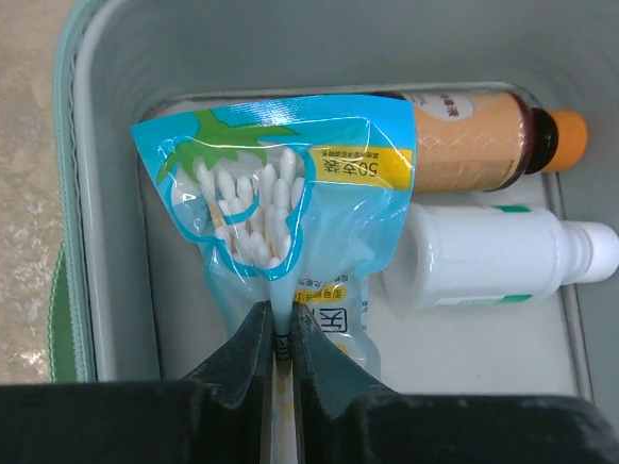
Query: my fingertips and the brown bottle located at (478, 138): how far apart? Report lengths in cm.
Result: 10.3 centimeters
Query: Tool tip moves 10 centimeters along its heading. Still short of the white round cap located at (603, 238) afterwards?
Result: no
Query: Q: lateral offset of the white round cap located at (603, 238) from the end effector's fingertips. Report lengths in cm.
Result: right 14.0 centimeters
